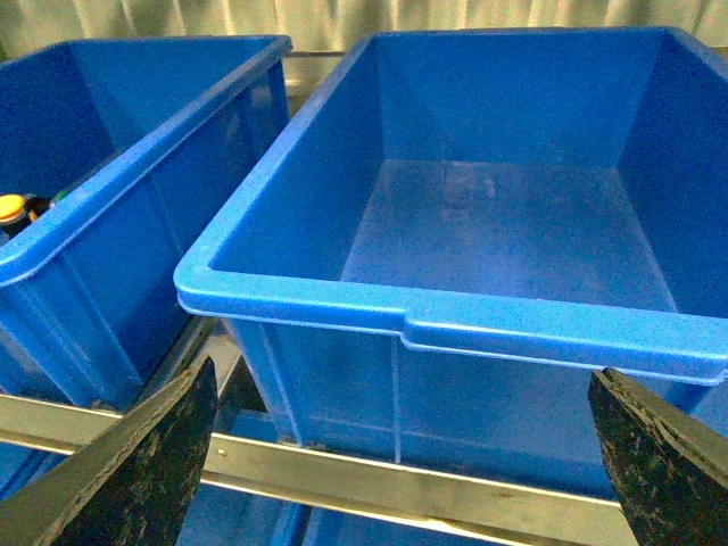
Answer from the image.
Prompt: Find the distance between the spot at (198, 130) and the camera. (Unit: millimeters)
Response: 421 mm

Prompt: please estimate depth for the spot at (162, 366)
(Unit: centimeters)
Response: 39.0 cm

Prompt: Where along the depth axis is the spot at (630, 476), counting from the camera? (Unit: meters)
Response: 0.085 m

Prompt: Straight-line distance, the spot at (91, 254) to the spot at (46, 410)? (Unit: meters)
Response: 0.134 m

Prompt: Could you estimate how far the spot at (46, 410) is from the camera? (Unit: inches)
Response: 13.4 in

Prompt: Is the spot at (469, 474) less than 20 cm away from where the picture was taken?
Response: No

